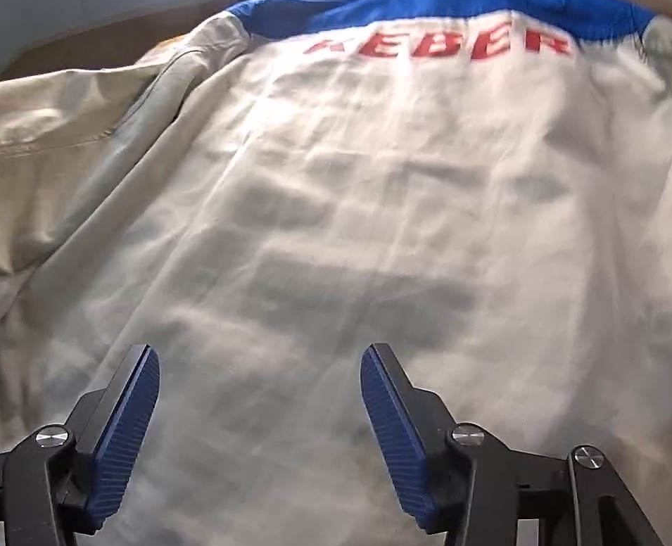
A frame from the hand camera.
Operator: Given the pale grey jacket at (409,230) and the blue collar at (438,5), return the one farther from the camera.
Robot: the blue collar
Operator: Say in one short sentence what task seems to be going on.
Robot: A gripper with open jaws is positioned over a spread-out garment, seemingly to handle or fold it.
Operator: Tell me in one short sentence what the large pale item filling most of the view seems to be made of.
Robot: It seems to be made of woven fabric, possibly cotton.
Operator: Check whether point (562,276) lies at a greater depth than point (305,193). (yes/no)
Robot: no
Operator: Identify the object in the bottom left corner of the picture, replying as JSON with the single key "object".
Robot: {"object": "gripper finger"}
